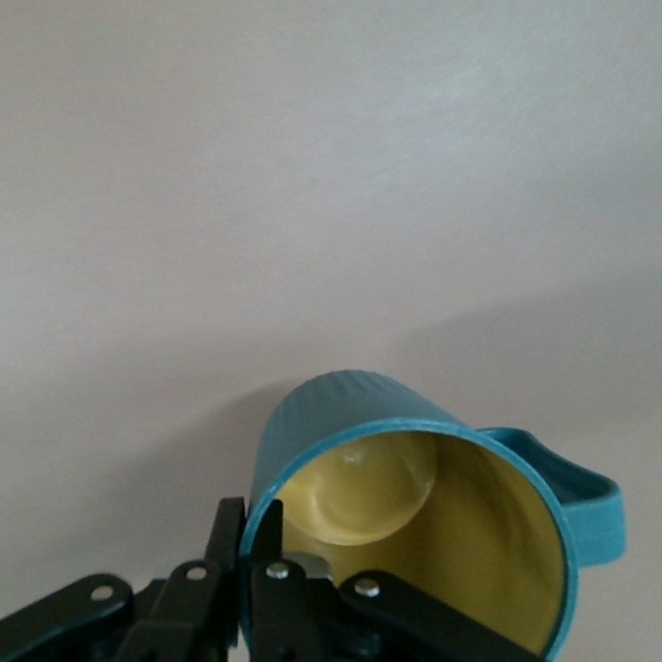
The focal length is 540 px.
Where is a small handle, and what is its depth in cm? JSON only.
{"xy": [590, 497], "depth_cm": 16.3}
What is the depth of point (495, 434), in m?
0.214
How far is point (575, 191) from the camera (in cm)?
29.4
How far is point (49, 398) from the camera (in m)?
0.304
